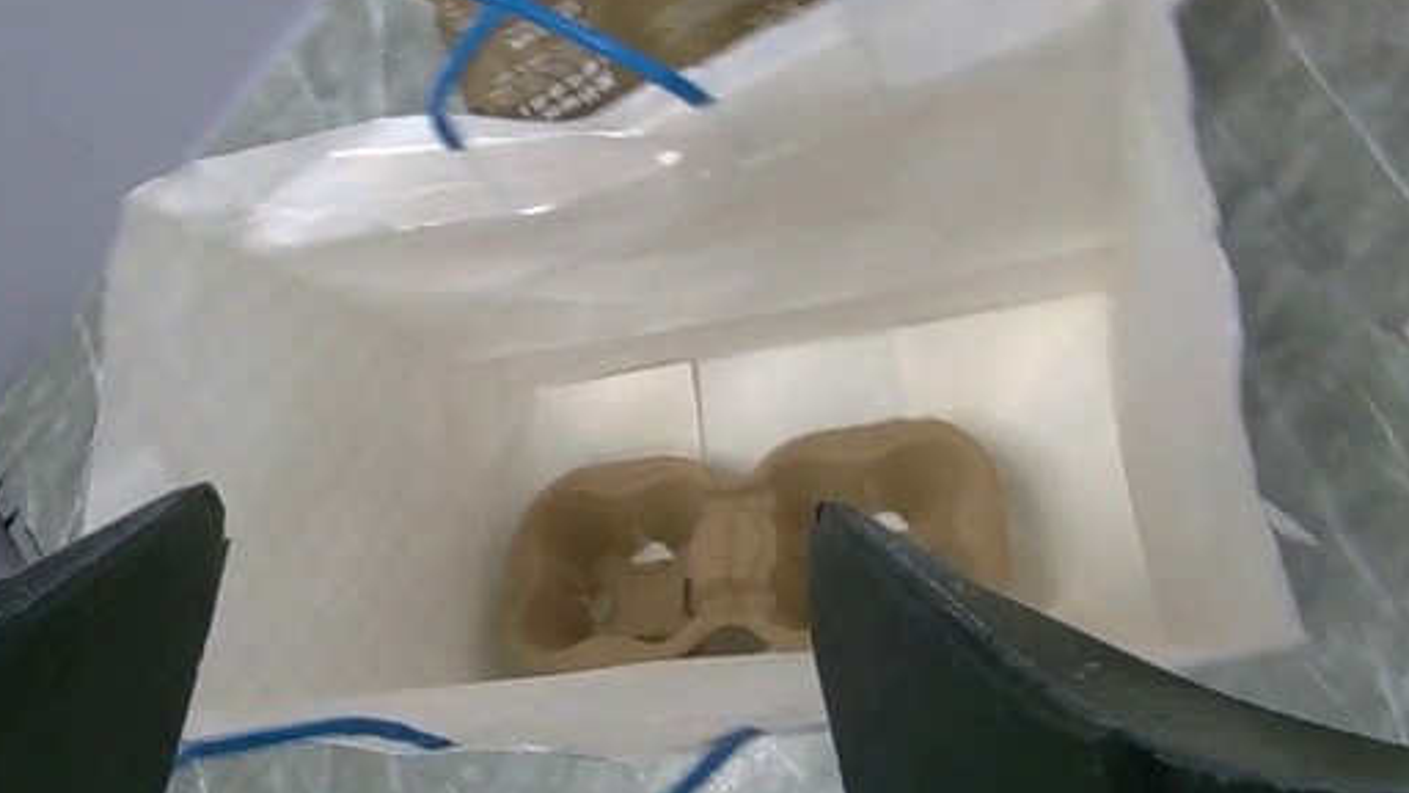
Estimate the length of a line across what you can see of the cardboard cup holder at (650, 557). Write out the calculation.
True span ≈ 21.4 cm
Edge pixels: (507, 586), (1004, 510)
Apparent span = √((1004 − 507)² + (586 − 510)²) = 503 px
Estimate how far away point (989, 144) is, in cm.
30.9
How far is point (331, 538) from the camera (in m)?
0.397
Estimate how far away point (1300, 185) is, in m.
0.435
